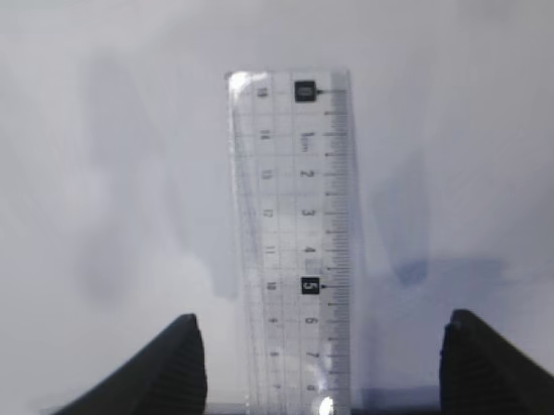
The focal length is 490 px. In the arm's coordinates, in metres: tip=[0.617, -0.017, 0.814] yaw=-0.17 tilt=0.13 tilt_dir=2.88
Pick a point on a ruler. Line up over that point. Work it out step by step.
Ruler: pixel (295, 252)
Going straight down, the gripper lands at: (325, 294)
Gap right in the picture ≈ -0.008 m
Gap up in the picture ≈ 0.011 m
Picture right, in the arm's axes = (cos(yaw), sin(yaw)) = (cos(-0.17), sin(-0.17)) = (0.986, -0.169)
Picture up, in the arm's axes = (-sin(yaw), cos(yaw)) = (0.169, 0.986)
Move = gap right × picture right + gap up × picture up = -0.008 × (0.986, -0.169) + 0.011 × (0.169, 0.986) = (-0.006, 0.012) m
New position = tip + move = (0.617, -0.017) + (-0.006, 0.012) = (0.611, -0.005) m
Length of the move = √((-0.006)² + 0.012²) = 0.013 m
Lined up to begin with (within 0.02 m)? 0.013 < 0.02, so yes
